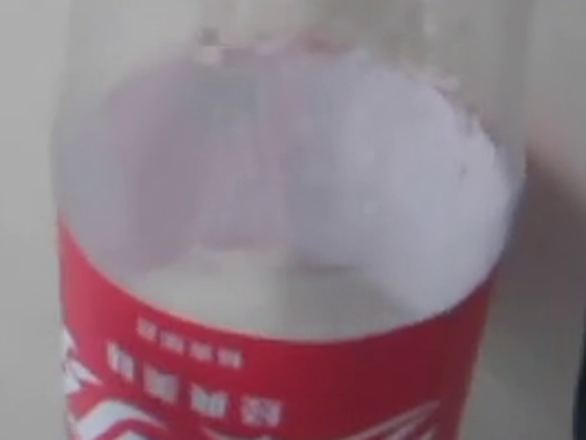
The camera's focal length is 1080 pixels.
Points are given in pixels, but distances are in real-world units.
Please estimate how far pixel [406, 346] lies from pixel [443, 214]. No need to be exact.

About 2 cm

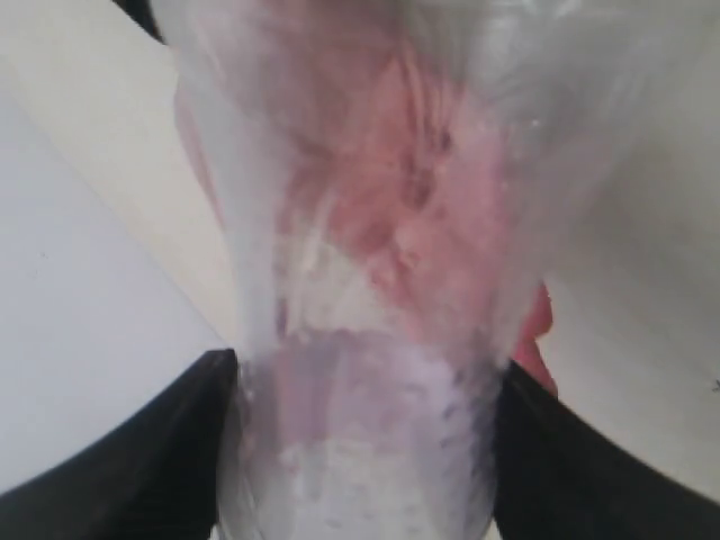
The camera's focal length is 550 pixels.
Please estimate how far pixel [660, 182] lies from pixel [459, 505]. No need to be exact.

About 17 cm

